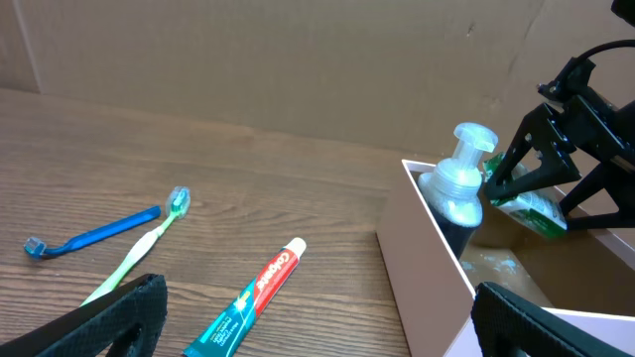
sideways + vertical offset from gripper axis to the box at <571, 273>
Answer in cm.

25.5 cm right; 15.3 cm down.

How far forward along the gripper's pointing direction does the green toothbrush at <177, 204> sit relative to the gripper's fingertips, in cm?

Around 22.9 cm.

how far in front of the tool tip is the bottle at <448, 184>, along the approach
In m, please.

Around 0.177 m.

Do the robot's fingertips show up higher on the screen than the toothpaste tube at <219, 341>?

Yes.

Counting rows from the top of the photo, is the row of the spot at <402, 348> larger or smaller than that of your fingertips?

Larger.

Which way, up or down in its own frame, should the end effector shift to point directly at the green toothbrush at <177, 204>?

Down.

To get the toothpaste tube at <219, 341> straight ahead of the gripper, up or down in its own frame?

Down.

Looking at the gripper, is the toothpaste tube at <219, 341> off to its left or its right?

Left.

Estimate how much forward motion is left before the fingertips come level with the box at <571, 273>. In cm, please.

Around 17.6 cm.

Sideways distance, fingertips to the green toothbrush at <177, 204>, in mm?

153 mm left.

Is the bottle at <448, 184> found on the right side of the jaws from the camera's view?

Yes.

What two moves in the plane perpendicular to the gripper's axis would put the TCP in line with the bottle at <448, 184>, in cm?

11.3 cm right; 5.4 cm down.

